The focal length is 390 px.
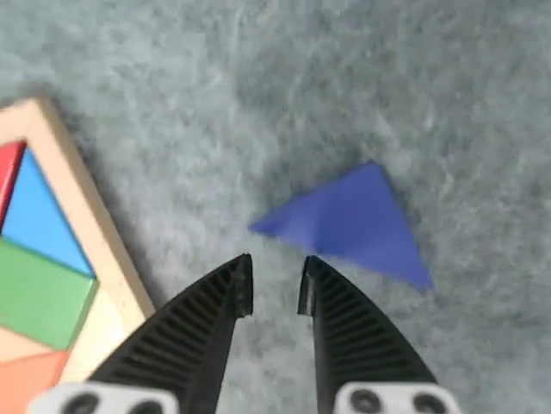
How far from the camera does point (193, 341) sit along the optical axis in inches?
3.58

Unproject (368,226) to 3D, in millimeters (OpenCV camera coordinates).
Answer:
(34, 8, 137)

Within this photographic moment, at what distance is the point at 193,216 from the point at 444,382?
0.123 meters

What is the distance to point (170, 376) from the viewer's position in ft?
0.266

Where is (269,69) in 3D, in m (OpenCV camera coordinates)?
(0.000, -0.042, 0.123)

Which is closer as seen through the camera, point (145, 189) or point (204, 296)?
point (204, 296)

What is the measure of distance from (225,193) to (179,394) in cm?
7.4

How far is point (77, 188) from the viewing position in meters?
0.131

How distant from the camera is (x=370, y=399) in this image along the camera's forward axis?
0.074 meters

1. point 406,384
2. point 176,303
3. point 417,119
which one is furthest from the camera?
point 417,119

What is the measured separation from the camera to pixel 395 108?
124mm

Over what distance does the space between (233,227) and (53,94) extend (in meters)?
0.075

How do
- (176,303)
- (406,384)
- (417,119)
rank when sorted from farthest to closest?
(417,119)
(176,303)
(406,384)

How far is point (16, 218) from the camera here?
142 millimetres

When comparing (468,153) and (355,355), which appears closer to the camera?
(355,355)

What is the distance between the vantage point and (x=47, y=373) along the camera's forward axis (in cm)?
16.2

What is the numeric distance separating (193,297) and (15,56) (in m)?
0.098

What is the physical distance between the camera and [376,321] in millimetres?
97

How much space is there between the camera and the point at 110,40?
123 mm

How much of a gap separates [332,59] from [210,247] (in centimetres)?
7.8

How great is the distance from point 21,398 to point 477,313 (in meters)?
0.193

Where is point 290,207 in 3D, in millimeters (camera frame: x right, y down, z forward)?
(7, 2, 137)

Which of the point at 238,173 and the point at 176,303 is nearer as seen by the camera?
the point at 176,303
